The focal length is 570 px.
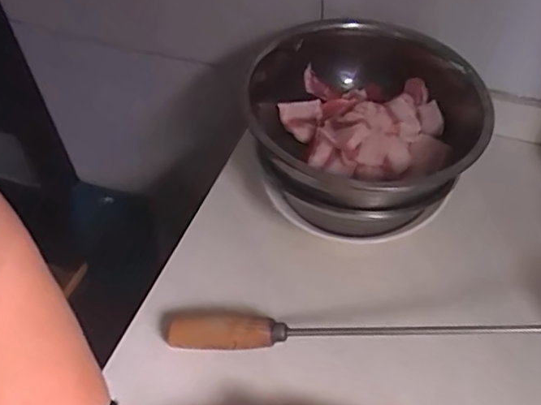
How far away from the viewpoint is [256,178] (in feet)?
2.01

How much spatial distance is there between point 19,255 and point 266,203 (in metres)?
0.31

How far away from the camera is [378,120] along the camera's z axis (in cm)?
53.0

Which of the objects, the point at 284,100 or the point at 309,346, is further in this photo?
the point at 284,100

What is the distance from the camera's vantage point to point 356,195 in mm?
464

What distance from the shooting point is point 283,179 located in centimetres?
49.1

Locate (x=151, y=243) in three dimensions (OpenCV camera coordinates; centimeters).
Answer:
(-18.3, 6.3, 92.5)

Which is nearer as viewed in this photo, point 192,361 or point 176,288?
point 192,361

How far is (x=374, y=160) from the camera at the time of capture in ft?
1.66

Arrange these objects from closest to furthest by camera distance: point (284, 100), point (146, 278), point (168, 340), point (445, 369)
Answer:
1. point (445, 369)
2. point (168, 340)
3. point (284, 100)
4. point (146, 278)

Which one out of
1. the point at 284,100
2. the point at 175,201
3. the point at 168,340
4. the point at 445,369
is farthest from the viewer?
the point at 175,201

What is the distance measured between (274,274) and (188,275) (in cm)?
8.1

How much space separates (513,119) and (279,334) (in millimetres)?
382

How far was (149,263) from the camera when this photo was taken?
0.92 meters

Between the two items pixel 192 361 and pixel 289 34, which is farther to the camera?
pixel 289 34

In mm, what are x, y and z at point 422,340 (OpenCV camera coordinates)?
(125, 113, 463)

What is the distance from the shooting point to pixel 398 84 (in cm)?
57.7

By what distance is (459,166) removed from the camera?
1.460 ft

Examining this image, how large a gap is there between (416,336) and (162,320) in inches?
8.78

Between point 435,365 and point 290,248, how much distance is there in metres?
0.19

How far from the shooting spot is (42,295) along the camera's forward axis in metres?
0.33

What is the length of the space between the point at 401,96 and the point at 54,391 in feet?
1.30

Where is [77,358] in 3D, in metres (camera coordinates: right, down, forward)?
(-0.108, 0.087, 0.343)
